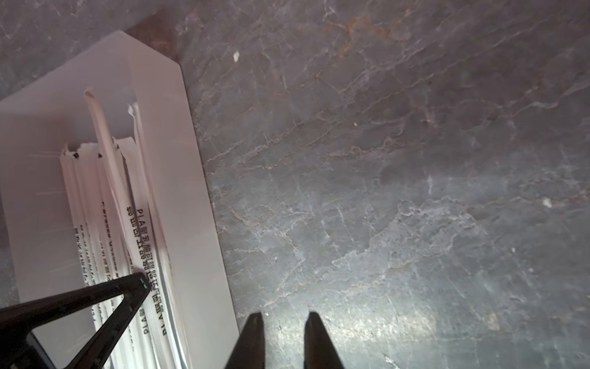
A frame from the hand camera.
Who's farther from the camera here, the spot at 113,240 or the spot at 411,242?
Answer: the spot at 113,240
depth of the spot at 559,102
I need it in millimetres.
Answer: 163 mm
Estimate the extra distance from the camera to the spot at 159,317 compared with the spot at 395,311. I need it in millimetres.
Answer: 48 mm
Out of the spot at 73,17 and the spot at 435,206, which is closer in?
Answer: the spot at 435,206
